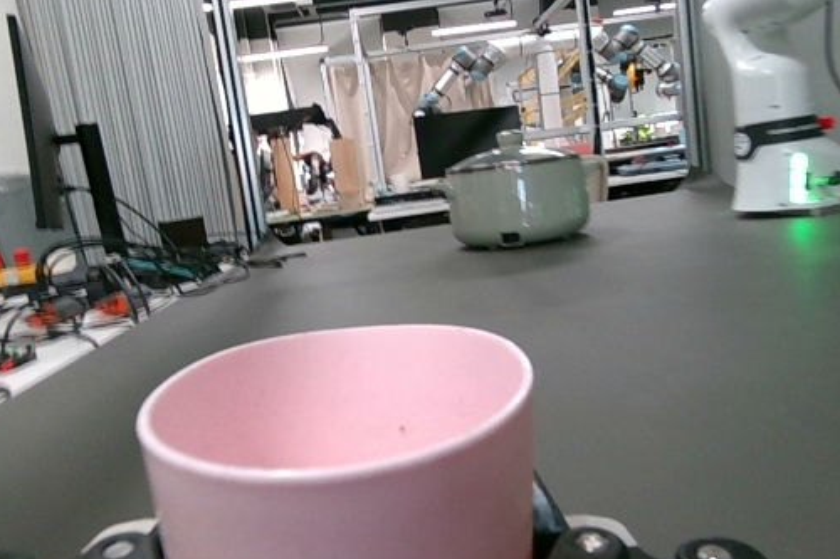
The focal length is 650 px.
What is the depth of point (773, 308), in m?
0.533
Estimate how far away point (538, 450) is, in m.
0.339
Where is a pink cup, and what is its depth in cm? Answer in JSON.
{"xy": [338, 474], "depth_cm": 8.5}
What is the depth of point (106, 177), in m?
1.258
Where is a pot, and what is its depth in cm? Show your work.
Location: (518, 195)
Edge pixels: (448, 201), (585, 175)
Apparent span = sqrt((585 - 448)^2 + (201 - 175)^2) = 139 px
Real span: about 23.8 cm
Distance = focal length * real span / apparent span = 650 * 23.8 / 139 = 111.3 cm
